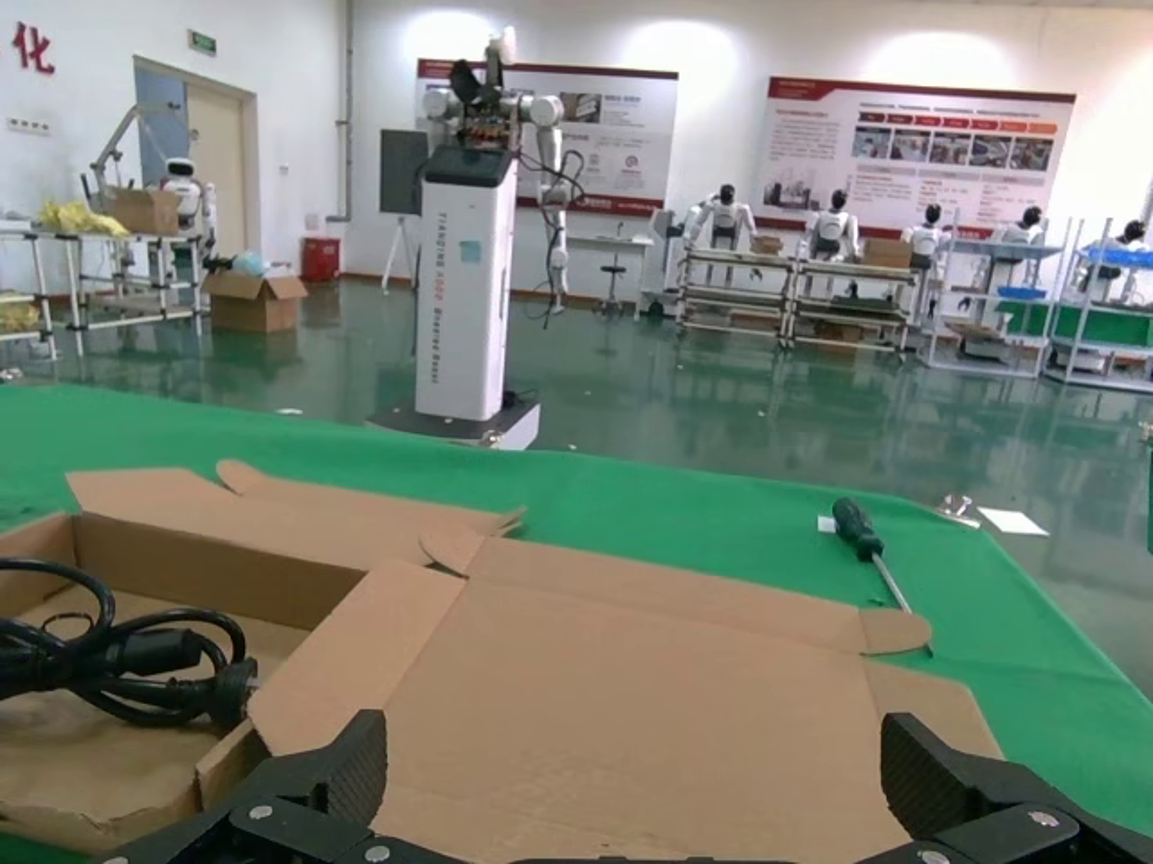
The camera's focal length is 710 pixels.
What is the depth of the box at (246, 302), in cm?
497.0
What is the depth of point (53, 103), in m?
4.614
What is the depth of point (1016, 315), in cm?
548.8
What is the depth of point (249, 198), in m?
6.105
